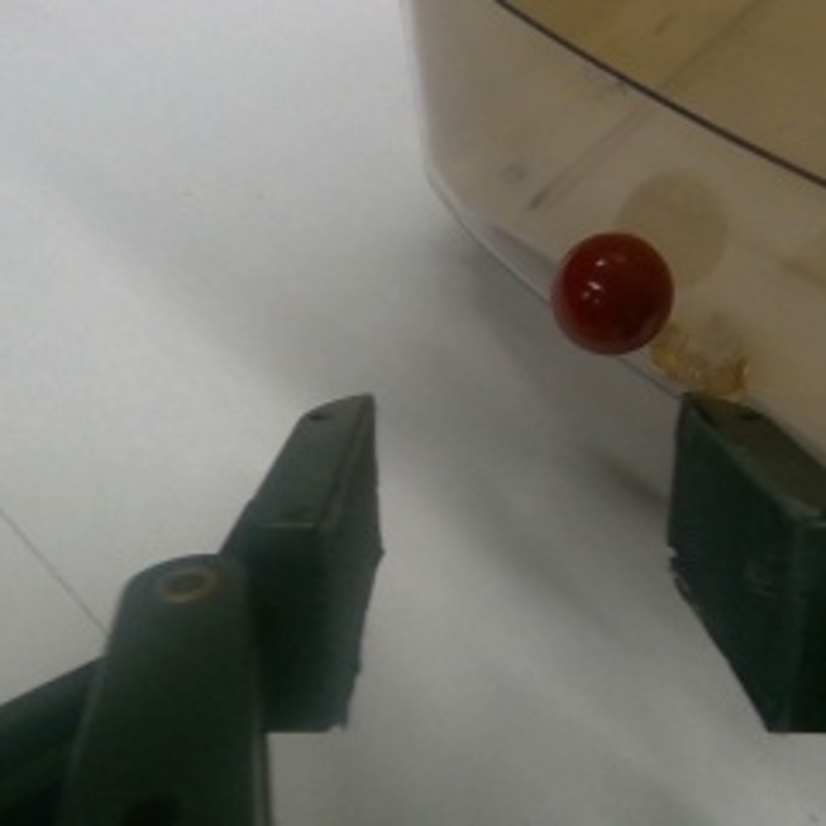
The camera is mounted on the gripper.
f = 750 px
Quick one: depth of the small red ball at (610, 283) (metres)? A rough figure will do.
roughly 0.10 metres

